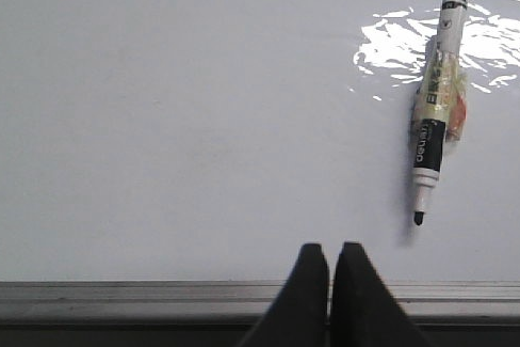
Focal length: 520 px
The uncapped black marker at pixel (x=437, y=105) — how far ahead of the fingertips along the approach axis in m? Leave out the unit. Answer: 0.177
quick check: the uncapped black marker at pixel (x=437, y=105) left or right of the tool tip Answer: right
